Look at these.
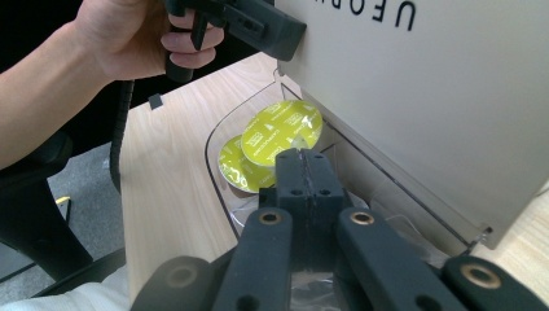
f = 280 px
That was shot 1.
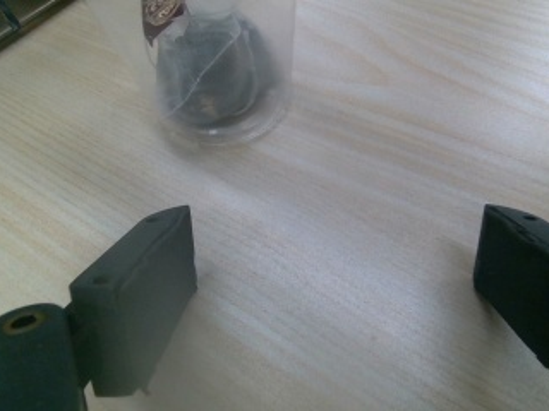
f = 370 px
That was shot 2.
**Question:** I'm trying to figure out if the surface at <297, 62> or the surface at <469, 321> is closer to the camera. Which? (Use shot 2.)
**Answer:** The surface at <469, 321> is closest.

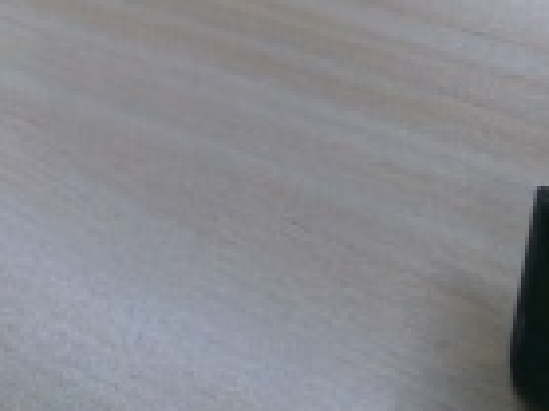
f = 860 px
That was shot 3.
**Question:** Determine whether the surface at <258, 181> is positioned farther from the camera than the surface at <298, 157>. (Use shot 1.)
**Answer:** Yes

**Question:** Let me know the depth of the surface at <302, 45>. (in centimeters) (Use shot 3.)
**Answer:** Looks like 13 centimeters.

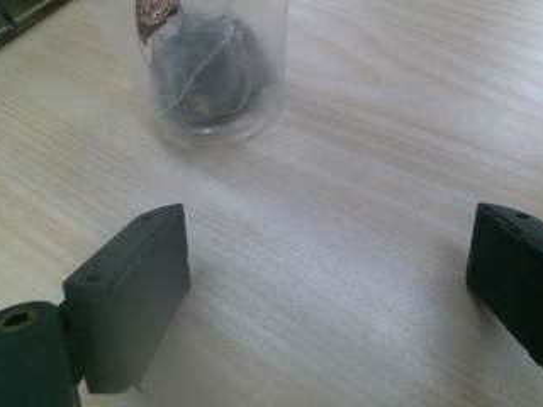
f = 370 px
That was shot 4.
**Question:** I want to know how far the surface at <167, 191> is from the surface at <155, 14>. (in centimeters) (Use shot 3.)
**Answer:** Around 3 centimeters, point to point.

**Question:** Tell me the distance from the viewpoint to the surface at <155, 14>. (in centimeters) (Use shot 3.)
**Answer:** Roughly 13 centimeters.

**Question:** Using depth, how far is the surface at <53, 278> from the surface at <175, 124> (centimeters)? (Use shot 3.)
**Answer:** Close to 3 centimeters.

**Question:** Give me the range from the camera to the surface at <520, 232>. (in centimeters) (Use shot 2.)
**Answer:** Maybe 7 centimeters.

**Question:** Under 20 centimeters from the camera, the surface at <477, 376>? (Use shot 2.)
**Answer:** Yes

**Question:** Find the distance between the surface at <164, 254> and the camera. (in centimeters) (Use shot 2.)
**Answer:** The depth is 8 centimeters.

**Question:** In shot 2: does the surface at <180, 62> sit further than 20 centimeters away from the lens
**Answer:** No

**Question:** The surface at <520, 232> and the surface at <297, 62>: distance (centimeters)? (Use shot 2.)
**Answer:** Looks like 11 centimeters.

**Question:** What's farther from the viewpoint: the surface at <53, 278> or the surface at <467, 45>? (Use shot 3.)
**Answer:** the surface at <467, 45>

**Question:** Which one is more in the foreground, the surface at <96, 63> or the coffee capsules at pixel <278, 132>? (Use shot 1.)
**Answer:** The coffee capsules at pixel <278, 132> is closer to the camera.

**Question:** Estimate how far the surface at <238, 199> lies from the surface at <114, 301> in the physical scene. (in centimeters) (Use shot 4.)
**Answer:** Just about 6 centimeters.

